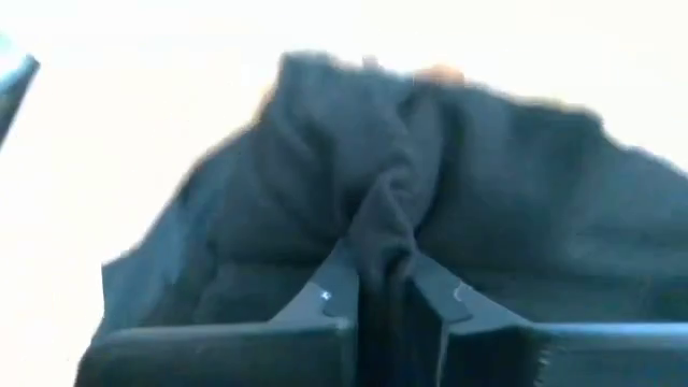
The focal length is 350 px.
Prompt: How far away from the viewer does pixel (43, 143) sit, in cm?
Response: around 30.3 centimetres

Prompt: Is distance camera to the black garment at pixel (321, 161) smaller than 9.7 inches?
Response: yes

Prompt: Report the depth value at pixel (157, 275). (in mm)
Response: around 177 millimetres

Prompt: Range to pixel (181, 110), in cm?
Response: around 30.7 centimetres

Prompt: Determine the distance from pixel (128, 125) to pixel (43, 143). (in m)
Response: around 0.076 metres

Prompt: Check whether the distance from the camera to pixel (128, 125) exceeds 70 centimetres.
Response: no

